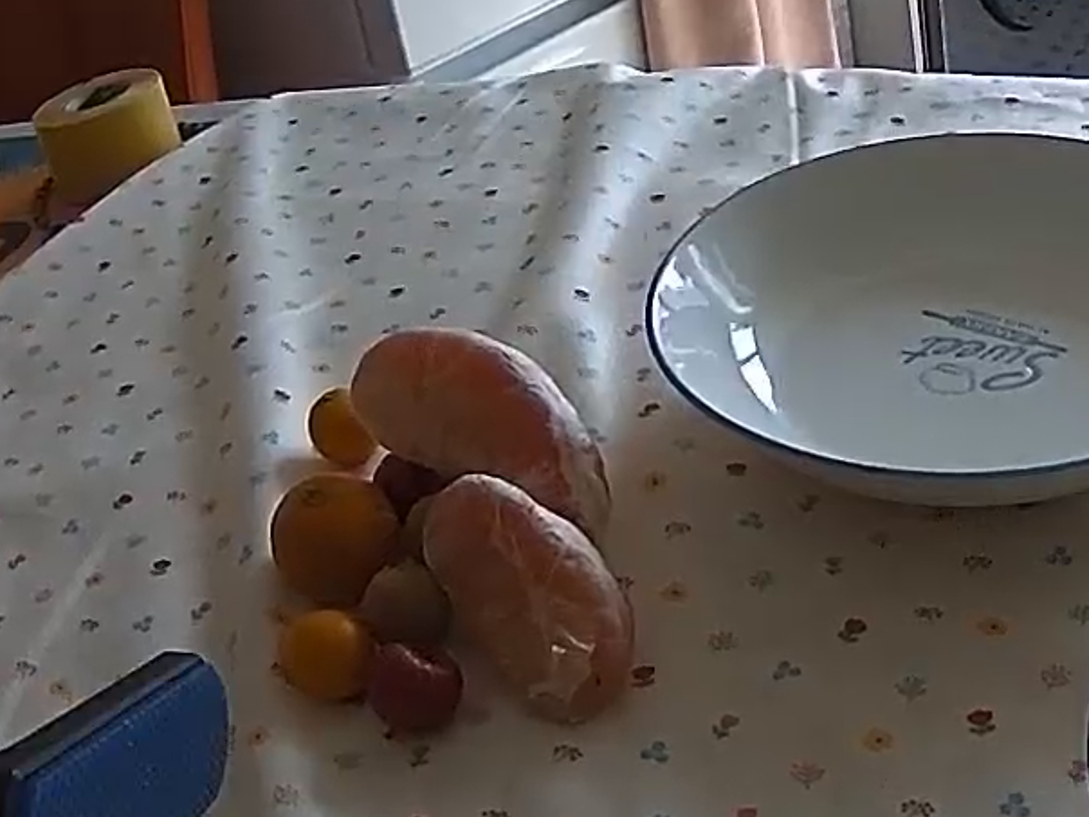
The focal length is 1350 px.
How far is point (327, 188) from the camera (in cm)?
64.8
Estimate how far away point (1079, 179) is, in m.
0.470
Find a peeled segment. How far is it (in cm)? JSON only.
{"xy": [525, 581], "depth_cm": 34.6}
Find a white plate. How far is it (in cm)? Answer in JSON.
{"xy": [936, 320], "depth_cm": 45.5}
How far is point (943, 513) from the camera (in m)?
0.378
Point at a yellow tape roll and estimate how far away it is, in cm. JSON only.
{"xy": [116, 125], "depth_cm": 69.4}
